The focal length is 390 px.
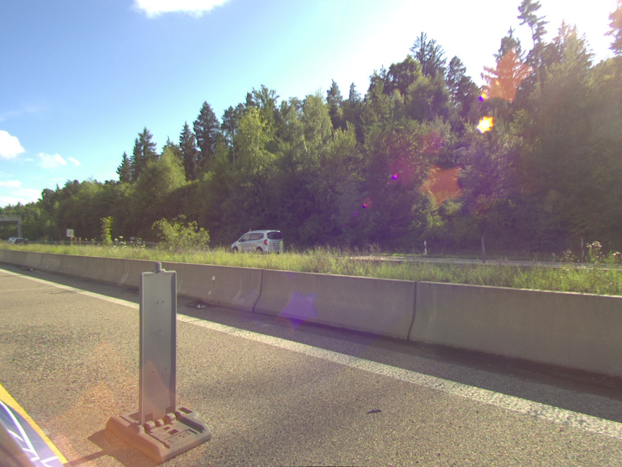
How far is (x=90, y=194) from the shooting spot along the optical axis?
81.5 m

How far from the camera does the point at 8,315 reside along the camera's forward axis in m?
7.90

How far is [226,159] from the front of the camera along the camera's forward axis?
166 feet

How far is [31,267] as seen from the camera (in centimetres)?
2071

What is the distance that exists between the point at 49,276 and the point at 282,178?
22850 millimetres

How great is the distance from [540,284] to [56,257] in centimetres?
1967

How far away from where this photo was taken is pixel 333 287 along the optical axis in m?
6.51

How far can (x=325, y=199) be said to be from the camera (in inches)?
1529

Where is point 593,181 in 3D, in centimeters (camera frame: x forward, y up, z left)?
(2230, 300, -1668)

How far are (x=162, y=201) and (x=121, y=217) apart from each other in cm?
1325

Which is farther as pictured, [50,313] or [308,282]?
[50,313]

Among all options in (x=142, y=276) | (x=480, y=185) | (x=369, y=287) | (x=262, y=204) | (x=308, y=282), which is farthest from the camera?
(x=262, y=204)

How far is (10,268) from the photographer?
21.8 meters

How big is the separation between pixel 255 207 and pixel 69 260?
2840cm

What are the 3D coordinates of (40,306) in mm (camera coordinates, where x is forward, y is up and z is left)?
(8922, -1581, 6044)

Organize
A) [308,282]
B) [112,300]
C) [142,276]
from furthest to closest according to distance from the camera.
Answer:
[142,276]
[112,300]
[308,282]

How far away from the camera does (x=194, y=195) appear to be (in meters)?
55.4

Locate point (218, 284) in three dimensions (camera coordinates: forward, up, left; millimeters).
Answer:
(8947, -1134, 2099)

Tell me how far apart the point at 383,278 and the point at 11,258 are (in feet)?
92.0

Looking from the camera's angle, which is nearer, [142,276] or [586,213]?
[142,276]

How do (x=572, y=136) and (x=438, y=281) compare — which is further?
(x=572, y=136)

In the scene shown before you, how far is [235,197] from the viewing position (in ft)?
144

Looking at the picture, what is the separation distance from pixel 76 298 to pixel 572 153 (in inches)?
1034
